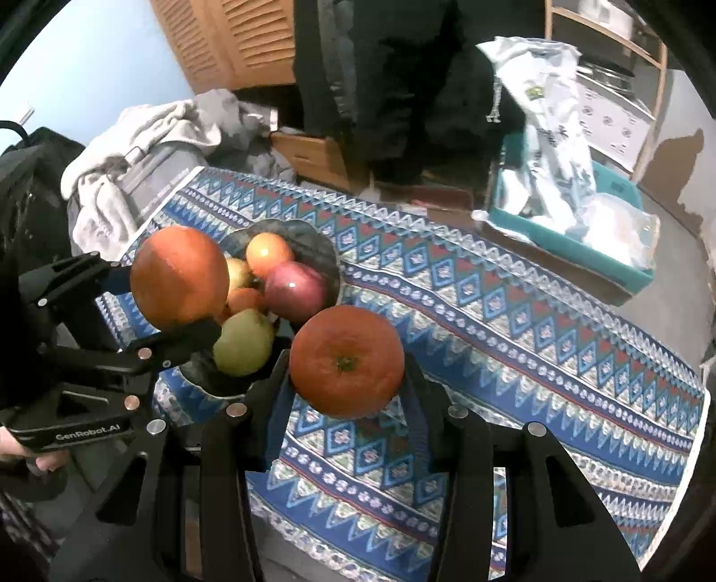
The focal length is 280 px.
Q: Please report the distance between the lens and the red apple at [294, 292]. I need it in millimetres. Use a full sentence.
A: The red apple at [294, 292] appears at a camera distance of 280 mm.
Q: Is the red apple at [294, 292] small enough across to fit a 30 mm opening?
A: no
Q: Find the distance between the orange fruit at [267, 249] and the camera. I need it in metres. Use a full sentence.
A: The range from the camera to the orange fruit at [267, 249] is 0.33 m.
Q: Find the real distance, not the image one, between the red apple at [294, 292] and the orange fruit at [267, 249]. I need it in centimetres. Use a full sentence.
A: The distance separating the red apple at [294, 292] and the orange fruit at [267, 249] is roughly 8 cm.
